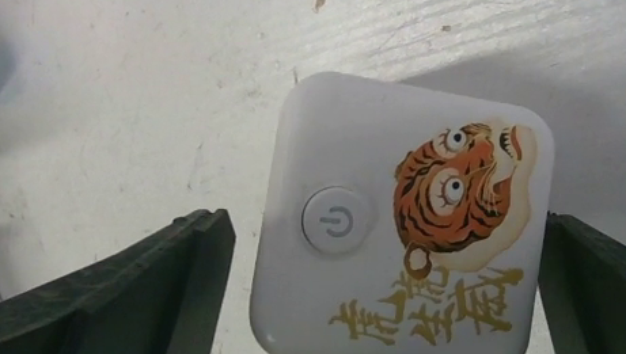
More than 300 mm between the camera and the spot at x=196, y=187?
nope
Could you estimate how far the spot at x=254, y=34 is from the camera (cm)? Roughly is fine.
That's 20 cm.
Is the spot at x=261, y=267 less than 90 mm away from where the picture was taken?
nope
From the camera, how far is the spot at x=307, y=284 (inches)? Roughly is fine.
Estimated at 5 in.
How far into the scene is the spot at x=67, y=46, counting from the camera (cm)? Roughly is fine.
Around 25 cm.
